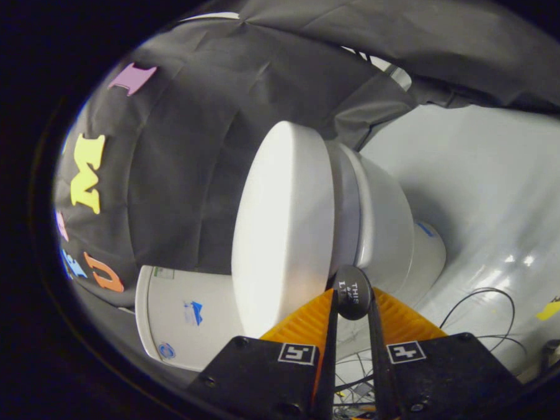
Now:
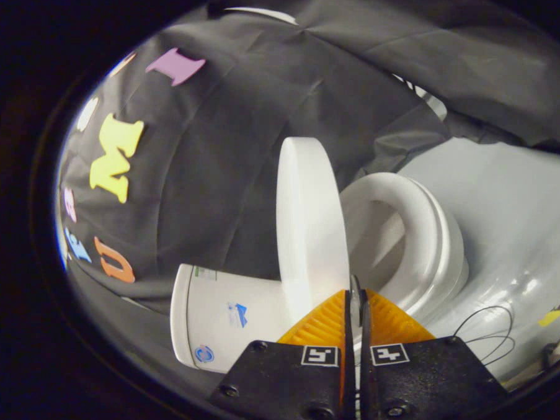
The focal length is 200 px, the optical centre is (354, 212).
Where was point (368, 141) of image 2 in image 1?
[327, 118]
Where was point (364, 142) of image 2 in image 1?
[323, 120]
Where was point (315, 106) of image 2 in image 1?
[264, 90]
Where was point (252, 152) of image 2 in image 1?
[207, 145]
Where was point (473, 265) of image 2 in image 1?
[450, 247]
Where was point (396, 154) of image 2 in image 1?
[358, 128]
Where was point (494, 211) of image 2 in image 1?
[471, 181]
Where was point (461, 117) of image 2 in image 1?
[425, 83]
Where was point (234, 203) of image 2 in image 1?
[196, 199]
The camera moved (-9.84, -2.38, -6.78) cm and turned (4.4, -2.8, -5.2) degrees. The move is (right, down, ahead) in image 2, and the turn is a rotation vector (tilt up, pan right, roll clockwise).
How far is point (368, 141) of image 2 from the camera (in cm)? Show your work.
In image 1: (327, 118)
Lens distortion: too large to triangulate
Estimated depth ≈ 79.9 cm
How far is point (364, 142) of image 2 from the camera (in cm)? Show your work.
In image 1: (323, 120)
Lens distortion: too large to triangulate
Estimated depth ≈ 80.2 cm
